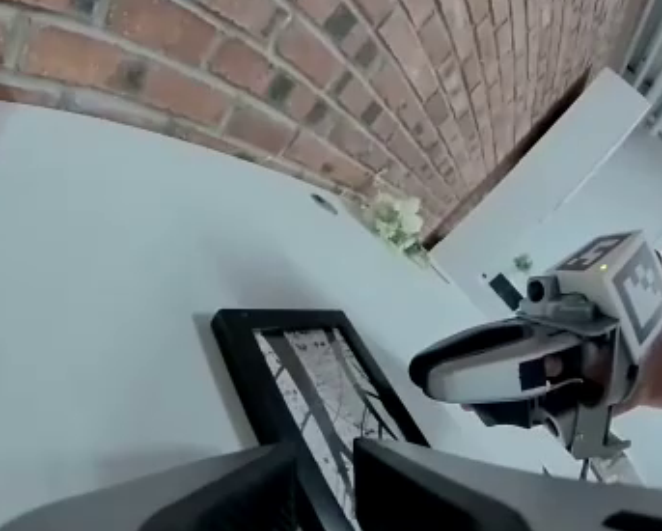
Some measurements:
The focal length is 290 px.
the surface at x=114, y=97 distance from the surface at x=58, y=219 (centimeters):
18.8
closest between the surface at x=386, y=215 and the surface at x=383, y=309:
surface at x=383, y=309
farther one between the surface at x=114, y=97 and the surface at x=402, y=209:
surface at x=402, y=209
